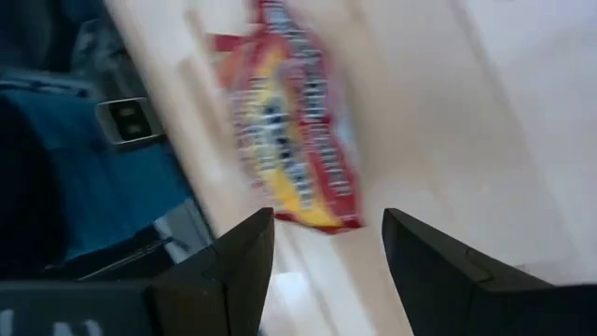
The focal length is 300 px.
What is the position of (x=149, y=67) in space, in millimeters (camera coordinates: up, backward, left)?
(104, -303, 154)

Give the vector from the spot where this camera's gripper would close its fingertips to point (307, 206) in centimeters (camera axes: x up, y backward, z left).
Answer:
(0.0, -4.1, 0.8)

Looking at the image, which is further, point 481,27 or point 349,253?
point 349,253

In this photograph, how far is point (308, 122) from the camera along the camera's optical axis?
14.4 centimetres

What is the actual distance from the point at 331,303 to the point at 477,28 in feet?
0.666

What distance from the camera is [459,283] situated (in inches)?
2.44

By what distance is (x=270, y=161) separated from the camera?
6.00 inches

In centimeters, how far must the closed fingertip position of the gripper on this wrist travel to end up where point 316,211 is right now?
4.0

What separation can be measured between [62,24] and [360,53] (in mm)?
1220

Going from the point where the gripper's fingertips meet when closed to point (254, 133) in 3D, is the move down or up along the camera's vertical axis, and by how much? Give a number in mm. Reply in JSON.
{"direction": "up", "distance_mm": 37}

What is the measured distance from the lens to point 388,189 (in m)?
0.179

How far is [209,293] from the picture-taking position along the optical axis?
5.1 centimetres

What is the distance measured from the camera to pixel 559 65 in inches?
4.69

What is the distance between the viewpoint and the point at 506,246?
14.8 centimetres

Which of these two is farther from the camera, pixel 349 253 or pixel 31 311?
pixel 349 253

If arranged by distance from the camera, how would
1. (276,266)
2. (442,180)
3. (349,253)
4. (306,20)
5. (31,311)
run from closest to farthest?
(31,311) < (442,180) < (306,20) < (349,253) < (276,266)

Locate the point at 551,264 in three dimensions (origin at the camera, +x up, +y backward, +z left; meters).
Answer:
(-0.044, -0.138, -0.116)

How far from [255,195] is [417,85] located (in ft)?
0.512

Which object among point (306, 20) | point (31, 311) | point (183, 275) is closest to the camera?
point (31, 311)

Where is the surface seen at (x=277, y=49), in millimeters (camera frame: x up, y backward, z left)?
(58, -146, 12)

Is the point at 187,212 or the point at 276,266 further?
the point at 187,212

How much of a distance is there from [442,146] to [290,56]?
0.089 meters

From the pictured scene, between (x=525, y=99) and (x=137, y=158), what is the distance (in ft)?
1.058

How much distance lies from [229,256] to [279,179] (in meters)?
0.085

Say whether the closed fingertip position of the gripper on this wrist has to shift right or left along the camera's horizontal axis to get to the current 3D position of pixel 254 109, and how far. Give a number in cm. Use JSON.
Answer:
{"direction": "left", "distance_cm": 3.5}

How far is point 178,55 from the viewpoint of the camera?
0.269m

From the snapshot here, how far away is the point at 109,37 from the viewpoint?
322 millimetres
